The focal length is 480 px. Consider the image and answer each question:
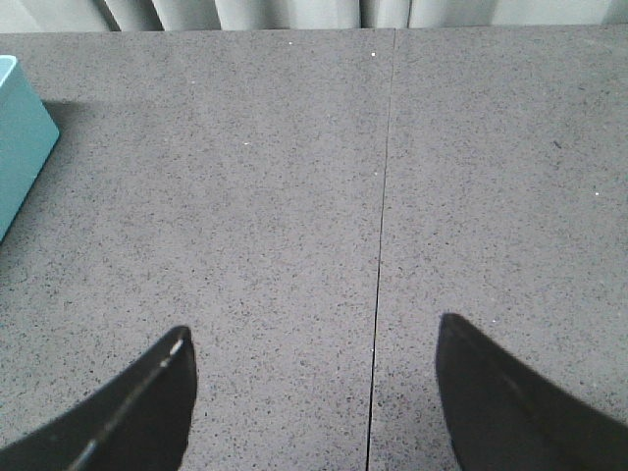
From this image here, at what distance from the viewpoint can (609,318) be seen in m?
0.390

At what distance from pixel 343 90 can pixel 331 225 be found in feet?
0.611

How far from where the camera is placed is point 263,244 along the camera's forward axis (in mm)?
462

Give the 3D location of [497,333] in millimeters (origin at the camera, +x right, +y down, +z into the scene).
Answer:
(151, 88, 393)

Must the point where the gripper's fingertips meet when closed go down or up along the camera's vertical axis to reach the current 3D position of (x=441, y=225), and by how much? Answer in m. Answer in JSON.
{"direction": "up", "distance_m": 0.031}

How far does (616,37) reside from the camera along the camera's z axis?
1.854 feet

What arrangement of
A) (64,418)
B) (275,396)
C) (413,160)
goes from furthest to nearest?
(413,160) → (275,396) → (64,418)

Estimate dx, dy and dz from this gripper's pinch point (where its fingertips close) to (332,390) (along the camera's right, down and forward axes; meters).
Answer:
(0.014, 0.099, 0.265)

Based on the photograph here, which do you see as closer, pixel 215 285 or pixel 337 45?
pixel 215 285

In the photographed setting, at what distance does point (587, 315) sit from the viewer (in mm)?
393

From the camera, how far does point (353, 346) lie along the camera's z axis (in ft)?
1.308

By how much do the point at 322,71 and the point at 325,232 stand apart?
9.09 inches

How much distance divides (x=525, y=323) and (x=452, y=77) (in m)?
0.299

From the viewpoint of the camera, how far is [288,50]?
616 millimetres

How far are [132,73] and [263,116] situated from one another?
197 mm

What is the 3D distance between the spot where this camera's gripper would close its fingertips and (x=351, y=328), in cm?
29.8

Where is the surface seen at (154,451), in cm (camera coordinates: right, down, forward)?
(-2.8, 4.1, 8.7)

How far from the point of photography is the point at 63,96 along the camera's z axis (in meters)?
0.612

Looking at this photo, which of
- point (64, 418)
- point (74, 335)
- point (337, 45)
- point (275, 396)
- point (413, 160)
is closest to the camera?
point (64, 418)

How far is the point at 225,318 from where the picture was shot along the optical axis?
0.425 m

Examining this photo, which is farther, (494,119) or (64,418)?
(494,119)

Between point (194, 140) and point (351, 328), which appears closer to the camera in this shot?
point (351, 328)

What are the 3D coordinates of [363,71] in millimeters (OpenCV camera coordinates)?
(63, -183, 581)

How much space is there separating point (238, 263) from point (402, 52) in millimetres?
334

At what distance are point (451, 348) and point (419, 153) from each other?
421mm

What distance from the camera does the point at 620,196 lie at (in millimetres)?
450

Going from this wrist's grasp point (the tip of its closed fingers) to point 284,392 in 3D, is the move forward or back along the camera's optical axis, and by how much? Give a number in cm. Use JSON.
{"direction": "forward", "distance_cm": 26.8}
